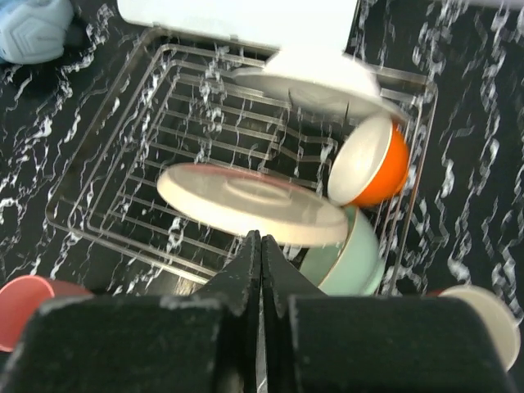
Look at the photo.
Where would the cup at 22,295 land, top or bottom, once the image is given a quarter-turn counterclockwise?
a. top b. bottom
b.
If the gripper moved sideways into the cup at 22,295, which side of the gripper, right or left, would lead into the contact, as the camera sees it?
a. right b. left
b.
